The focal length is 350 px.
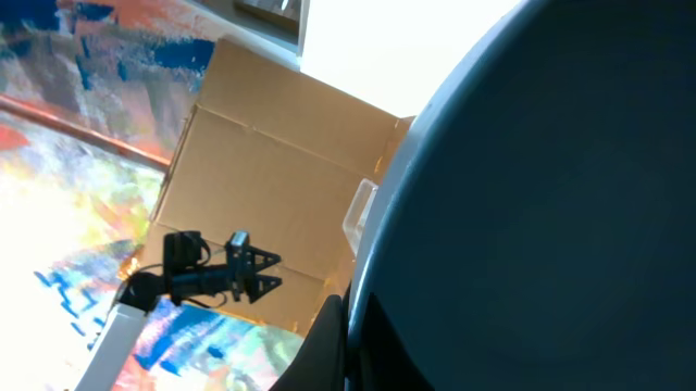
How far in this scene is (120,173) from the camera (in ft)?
3.495

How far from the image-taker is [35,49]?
0.943 meters

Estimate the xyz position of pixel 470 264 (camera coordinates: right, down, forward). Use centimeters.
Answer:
(4.2, 2.3, 11.7)

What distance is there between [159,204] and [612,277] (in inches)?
46.46

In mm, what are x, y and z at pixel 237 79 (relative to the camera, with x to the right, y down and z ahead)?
(-320, -340, 1049)

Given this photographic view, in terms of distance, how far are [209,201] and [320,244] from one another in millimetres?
387

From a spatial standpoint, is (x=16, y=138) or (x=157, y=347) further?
(x=157, y=347)

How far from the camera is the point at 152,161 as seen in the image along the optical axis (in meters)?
1.070

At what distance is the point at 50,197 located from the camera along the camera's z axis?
1051mm

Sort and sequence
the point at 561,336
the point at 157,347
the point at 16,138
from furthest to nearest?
the point at 157,347 > the point at 16,138 > the point at 561,336

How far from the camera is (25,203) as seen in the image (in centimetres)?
104.4

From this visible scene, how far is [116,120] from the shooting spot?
1024 mm

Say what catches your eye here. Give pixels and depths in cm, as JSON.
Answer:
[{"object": "bowl", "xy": [545, 217], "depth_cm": 11.9}]

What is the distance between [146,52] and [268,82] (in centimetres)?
34.1

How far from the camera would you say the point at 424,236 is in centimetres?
10.6

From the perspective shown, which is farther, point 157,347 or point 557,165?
point 157,347

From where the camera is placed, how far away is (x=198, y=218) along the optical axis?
3.676 feet

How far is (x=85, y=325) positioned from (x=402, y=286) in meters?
1.450
